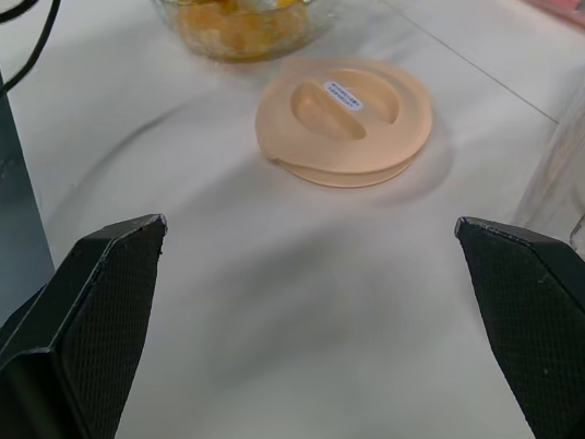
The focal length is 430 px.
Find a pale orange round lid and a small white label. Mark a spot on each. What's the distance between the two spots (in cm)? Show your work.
Pale orange round lid: pixel (343, 122), depth ≈ 31.2 cm
Small white label: pixel (335, 90), depth ≈ 32.6 cm
Offset in the image plane ≈ 2.8 cm
Depth offset = 32.6 − 31.2 = 1.4 cm
Straight-line distance = √(offset in the image plane² + depth offset²) = √(2.8² + 1.4²) = 3.1 cm
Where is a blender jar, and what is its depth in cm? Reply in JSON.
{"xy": [575, 163], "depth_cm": 14.7}
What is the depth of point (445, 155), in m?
0.32
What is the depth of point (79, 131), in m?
0.34
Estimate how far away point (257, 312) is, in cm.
24.1
